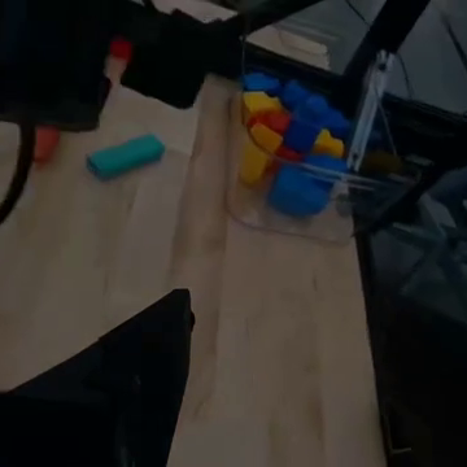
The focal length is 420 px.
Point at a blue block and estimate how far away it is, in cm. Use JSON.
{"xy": [258, 83], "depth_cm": 52.4}
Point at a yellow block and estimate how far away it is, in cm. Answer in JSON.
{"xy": [327, 144], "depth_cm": 48.2}
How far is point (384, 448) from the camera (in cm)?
34.8
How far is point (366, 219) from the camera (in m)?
0.498
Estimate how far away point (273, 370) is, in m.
0.353
